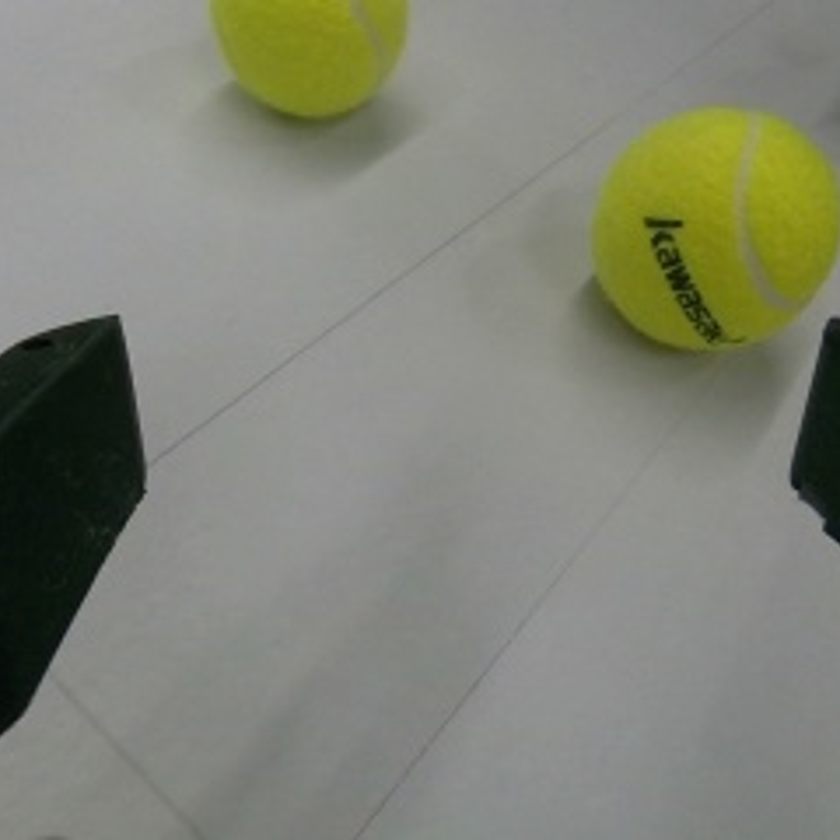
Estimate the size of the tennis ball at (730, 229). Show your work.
Actual span ≈ 6.1 cm
Edges: (593, 229), (838, 229)
Span in the image = 838 - 593 = 245 px
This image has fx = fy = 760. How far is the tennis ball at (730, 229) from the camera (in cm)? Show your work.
Distance from the camera = focal length * actual span / span in the image = 760 * 6.1 / 245 = 18.9 cm
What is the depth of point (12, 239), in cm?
22.2
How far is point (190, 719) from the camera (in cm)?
15.1
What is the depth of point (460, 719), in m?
0.159
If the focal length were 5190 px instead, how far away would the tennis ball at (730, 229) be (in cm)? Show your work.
Distance from the camera = focal length * actual span / span in the image = 5190 * 6.1 / 245 = 129.2 cm
